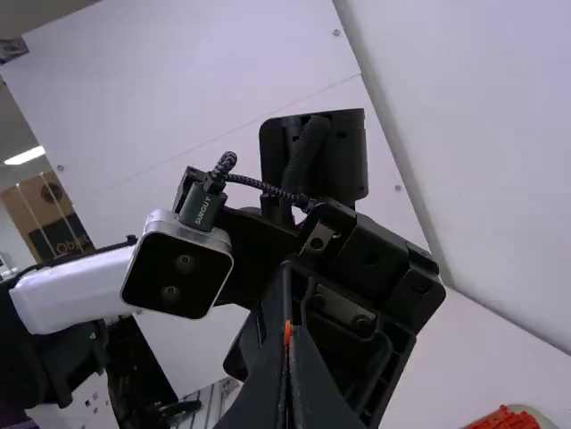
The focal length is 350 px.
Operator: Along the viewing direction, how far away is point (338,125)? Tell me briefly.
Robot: Maybe 208 mm.
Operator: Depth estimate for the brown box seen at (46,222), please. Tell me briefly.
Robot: Close to 2668 mm.
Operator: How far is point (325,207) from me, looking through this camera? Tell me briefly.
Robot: The depth is 158 mm.
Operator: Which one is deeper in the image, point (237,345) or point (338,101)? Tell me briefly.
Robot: I'd go with point (338,101).
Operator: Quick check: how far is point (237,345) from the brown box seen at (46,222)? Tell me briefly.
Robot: Best guess: 3091 mm.
